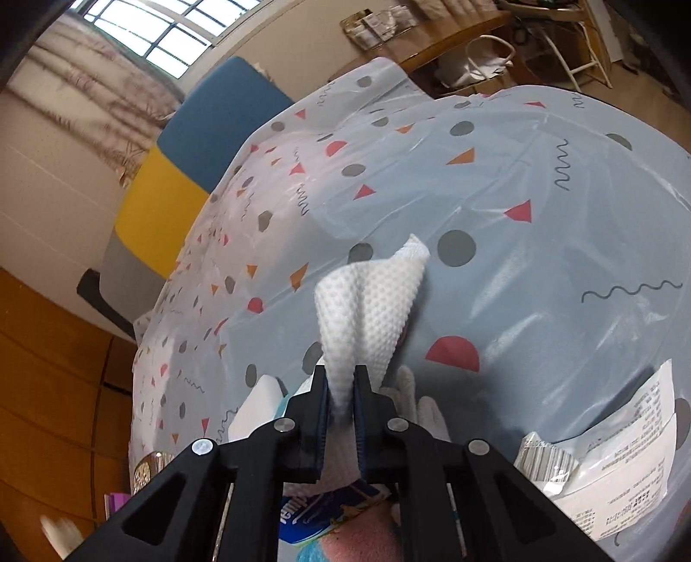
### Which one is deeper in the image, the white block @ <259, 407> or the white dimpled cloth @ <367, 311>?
The white block is more distant.

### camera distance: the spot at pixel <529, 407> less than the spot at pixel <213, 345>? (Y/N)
Y

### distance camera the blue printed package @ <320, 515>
Its depth is about 107 mm.

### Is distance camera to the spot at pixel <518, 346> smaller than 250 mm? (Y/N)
Y

